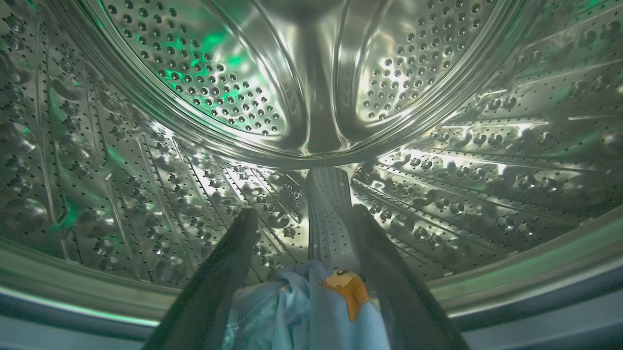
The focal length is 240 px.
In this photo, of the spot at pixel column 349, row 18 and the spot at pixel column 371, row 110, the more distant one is the spot at pixel column 371, row 110.
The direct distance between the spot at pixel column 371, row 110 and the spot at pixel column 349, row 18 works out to 4.2 inches.
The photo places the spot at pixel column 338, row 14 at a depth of 9.0 inches.
